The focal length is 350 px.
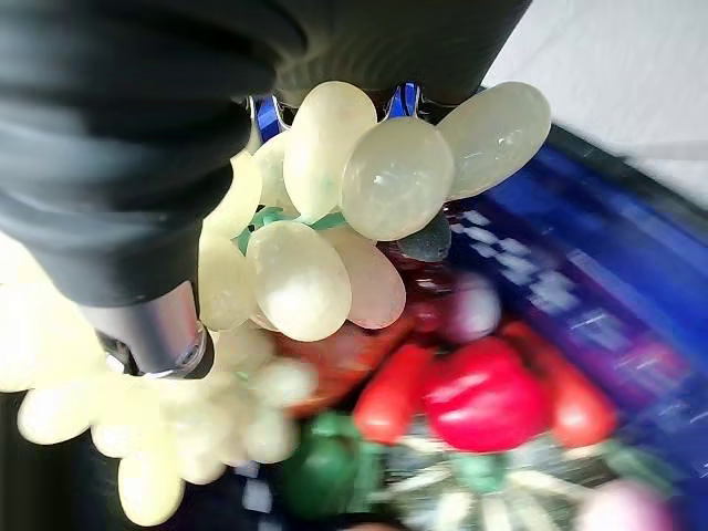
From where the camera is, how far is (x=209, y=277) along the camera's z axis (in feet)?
0.299

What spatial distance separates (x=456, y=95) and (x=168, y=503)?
0.173 m

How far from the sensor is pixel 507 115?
8.7cm

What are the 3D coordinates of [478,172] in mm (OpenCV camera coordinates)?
(38, -29, 93)

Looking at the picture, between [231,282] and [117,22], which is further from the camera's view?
[231,282]

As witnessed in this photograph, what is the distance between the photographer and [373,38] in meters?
0.061

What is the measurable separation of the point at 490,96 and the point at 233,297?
0.084 metres

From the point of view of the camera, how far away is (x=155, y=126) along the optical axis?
0.146 ft

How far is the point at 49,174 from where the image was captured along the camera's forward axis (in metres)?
0.042

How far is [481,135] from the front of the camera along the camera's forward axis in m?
0.089

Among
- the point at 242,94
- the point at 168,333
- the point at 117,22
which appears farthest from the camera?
the point at 168,333

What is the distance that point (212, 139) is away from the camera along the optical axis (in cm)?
5.4

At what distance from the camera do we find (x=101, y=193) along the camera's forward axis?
45 mm

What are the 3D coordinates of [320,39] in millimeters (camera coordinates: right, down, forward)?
(-3, -38, 54)

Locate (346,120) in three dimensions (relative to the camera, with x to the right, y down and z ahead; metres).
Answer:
(0.002, -0.040, 0.086)

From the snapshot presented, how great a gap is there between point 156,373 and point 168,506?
3.60 inches

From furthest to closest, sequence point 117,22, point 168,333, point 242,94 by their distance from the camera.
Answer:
point 168,333 → point 242,94 → point 117,22

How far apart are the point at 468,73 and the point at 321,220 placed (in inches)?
1.97

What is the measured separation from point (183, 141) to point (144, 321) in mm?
40

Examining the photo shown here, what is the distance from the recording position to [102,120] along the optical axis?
40 mm

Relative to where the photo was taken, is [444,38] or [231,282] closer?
[444,38]
